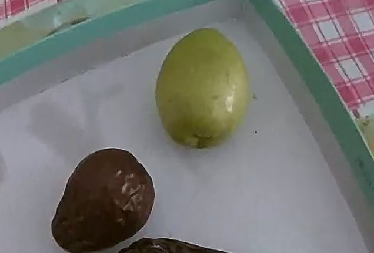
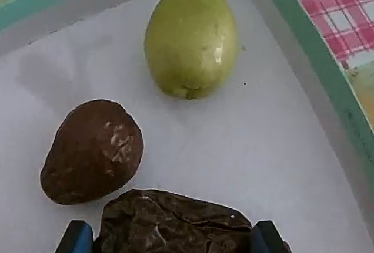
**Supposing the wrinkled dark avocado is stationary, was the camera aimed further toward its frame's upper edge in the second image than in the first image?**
no

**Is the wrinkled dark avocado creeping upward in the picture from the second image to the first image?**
no

